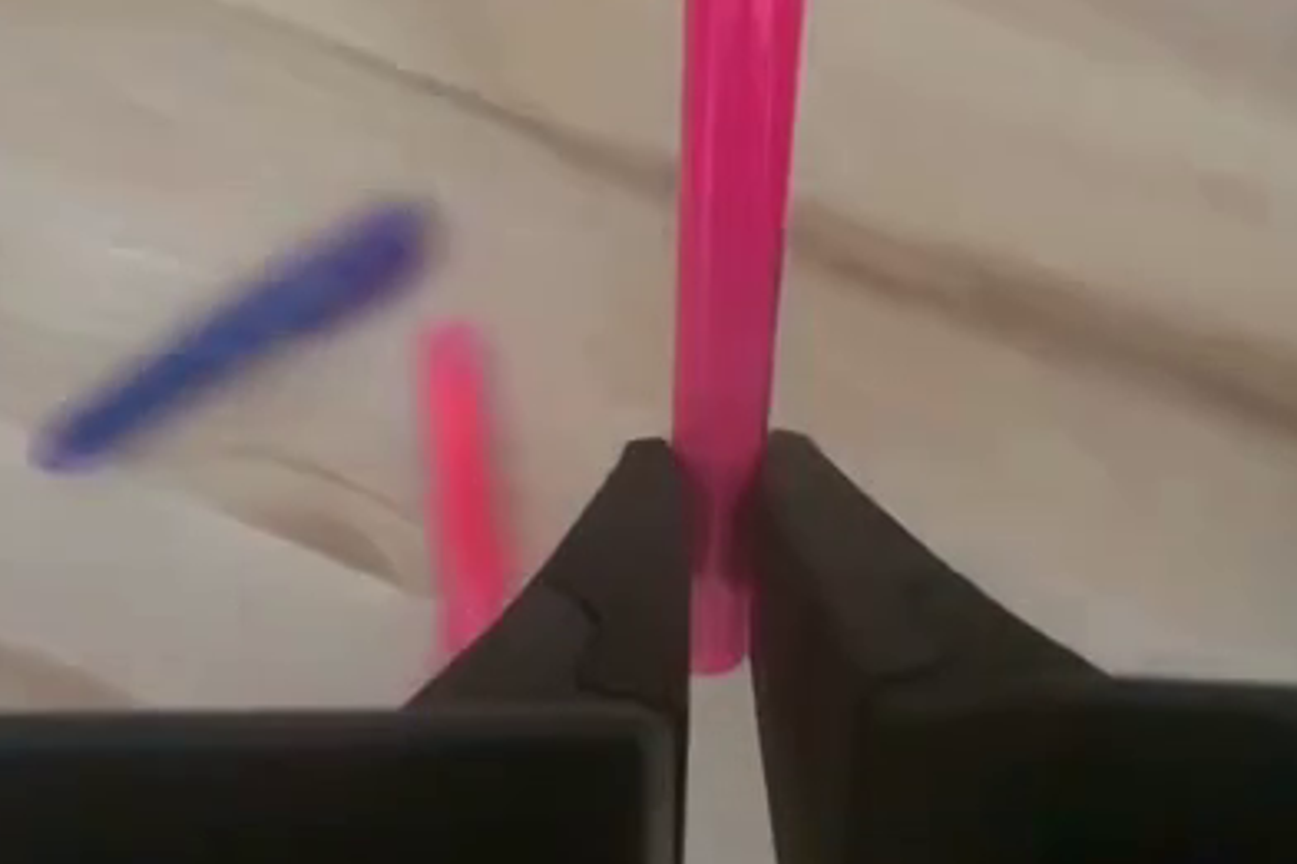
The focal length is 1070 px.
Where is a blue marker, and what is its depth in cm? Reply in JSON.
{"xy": [355, 266], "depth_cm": 20.0}
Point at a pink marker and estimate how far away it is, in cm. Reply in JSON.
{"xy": [729, 57], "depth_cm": 8.5}
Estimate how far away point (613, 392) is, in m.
0.20
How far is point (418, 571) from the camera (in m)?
0.20
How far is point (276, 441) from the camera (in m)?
0.21
